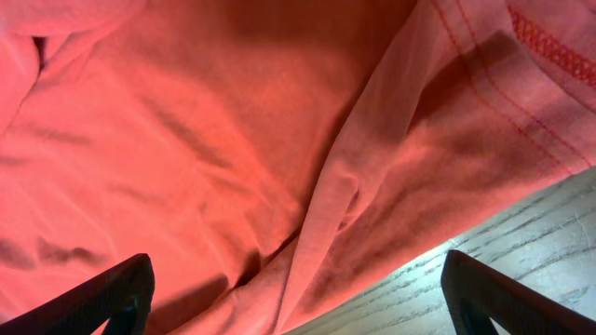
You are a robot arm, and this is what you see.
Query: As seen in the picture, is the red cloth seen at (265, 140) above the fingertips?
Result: Yes.
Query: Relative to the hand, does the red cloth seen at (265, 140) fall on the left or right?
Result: Left.
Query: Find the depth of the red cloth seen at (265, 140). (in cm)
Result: About 16cm.
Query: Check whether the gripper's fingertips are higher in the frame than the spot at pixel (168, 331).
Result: Yes.
